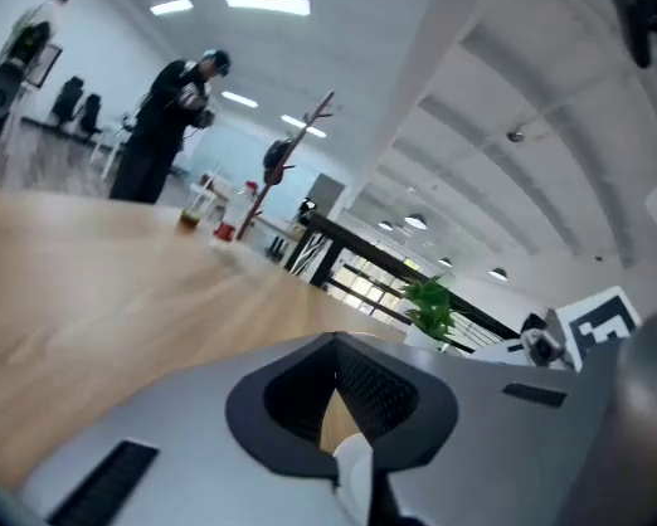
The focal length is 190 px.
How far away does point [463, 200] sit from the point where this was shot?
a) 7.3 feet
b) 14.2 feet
b) 14.2 feet
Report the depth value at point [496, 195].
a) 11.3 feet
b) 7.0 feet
a) 11.3 feet
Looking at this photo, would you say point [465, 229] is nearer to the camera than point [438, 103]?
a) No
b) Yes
a) No
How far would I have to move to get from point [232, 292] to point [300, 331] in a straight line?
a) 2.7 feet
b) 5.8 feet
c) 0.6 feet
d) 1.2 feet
c) 0.6 feet
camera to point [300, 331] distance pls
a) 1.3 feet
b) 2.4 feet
a) 1.3 feet
